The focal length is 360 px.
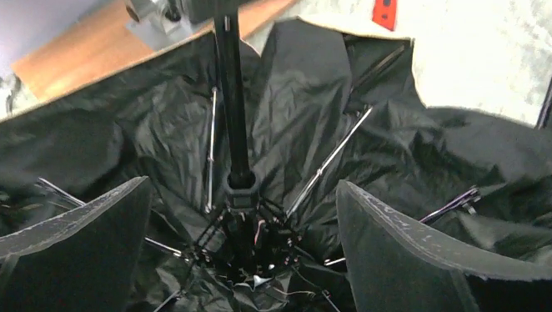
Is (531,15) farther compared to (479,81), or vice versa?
(531,15)

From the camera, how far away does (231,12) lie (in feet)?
0.39

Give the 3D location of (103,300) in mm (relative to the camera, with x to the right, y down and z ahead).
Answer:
(-49, 41, 101)

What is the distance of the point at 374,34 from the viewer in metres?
0.53

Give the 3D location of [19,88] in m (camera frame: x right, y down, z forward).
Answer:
(-0.387, -0.103, 0.517)

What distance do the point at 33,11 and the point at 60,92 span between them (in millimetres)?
149

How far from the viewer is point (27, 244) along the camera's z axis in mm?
76

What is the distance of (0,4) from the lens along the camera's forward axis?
19.21 inches

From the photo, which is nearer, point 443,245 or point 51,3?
point 443,245

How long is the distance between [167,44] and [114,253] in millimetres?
494

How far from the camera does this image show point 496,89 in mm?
529

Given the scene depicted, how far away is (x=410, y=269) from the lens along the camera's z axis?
78 millimetres

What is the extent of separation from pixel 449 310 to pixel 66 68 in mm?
598

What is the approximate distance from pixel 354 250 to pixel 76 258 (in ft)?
0.27

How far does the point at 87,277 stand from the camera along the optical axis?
9.1cm

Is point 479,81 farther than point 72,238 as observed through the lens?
Yes

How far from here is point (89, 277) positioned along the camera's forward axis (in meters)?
0.09
